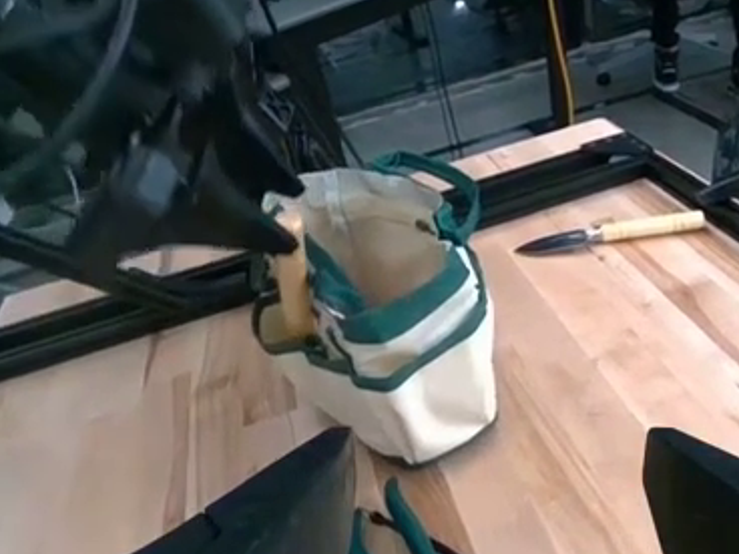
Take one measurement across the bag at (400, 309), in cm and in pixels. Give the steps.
True span ≈ 15.7 cm
Opposite edges: (253, 327), (488, 299)
Span in the image = √((488 − 253)² + (327 − 299)²) = 237 px
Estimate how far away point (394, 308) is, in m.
0.354
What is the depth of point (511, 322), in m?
0.548
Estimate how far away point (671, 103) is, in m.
2.927
